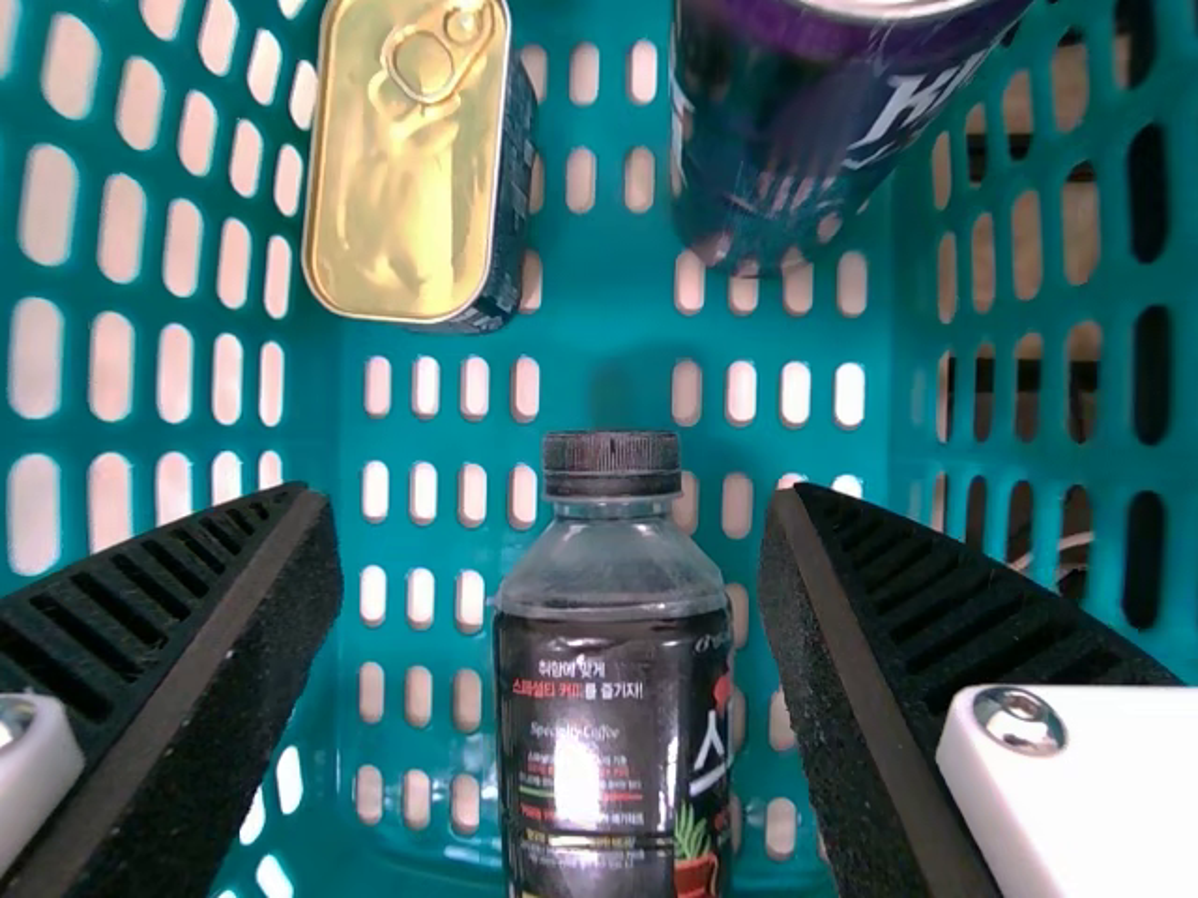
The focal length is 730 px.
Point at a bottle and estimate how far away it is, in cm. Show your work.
Pixel: (613, 622)
Endpoints: (496, 665), (730, 665)
Span in the image = 730 - 496 = 234 px
True span ≈ 6.1 cm
Distance from the camera = focal length * true span / span in the image = 730 * 6.1 / 234 = 19.0 cm
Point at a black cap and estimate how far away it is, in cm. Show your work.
Pixel: (588, 463)
Endpoints: (543, 464), (678, 464)
Span in the image = 678 - 543 = 135 px
True span ≈ 3.7 cm
Distance from the camera = focal length * true span / span in the image = 730 * 3.7 / 135 = 20.0 cm
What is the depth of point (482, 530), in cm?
25.6
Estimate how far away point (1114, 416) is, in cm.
14.1
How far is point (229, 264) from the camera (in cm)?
21.1
